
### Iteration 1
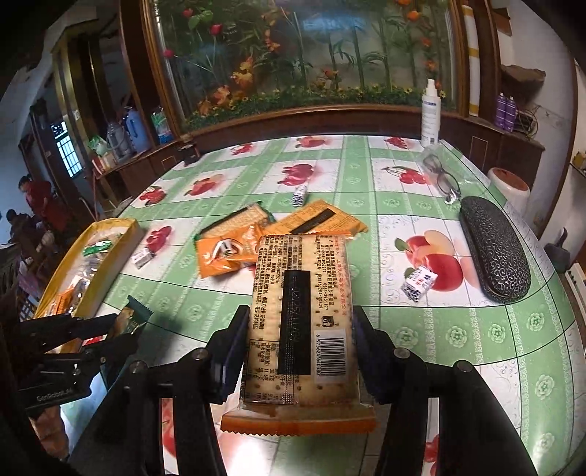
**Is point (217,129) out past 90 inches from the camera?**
no


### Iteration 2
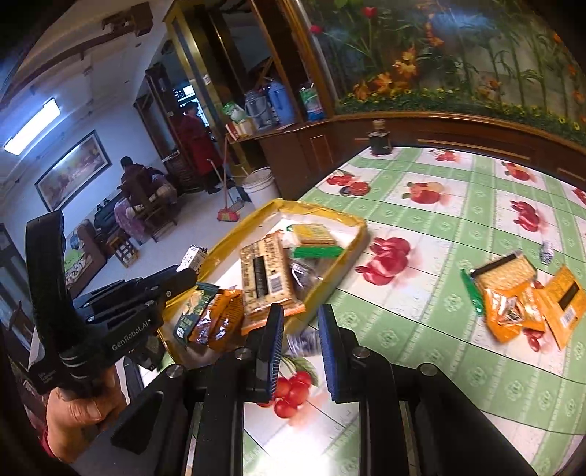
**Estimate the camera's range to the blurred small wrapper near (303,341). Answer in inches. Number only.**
9

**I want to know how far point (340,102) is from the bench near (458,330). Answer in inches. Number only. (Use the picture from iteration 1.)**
49

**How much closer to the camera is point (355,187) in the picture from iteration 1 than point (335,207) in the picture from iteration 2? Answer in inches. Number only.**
3


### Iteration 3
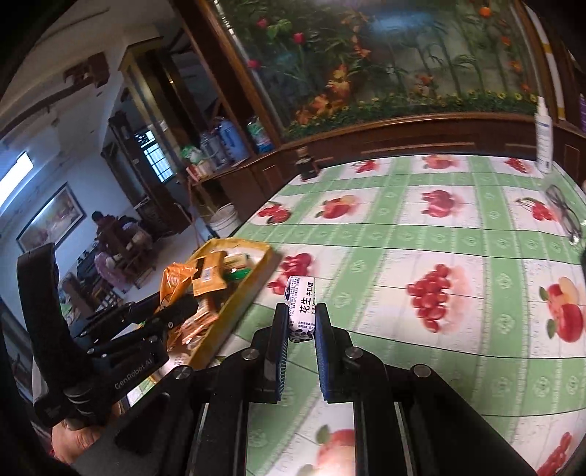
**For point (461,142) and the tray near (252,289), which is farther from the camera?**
point (461,142)

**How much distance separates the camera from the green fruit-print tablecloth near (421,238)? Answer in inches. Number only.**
12

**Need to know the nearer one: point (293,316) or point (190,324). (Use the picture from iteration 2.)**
point (293,316)

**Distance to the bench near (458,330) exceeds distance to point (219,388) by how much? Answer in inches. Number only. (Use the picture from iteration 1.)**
3

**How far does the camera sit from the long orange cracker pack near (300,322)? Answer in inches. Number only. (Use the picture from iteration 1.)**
4

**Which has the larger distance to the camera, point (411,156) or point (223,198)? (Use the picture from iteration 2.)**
point (223,198)

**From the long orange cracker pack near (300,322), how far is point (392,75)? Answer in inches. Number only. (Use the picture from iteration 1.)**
54

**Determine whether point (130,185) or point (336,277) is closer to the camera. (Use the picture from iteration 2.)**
point (336,277)

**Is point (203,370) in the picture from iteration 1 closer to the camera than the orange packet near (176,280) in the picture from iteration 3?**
yes

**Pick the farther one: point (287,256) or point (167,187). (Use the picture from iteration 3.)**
point (167,187)

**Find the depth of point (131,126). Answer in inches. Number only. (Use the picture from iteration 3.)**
100

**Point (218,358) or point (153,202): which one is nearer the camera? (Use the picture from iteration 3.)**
point (218,358)

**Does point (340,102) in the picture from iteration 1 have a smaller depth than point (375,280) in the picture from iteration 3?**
no

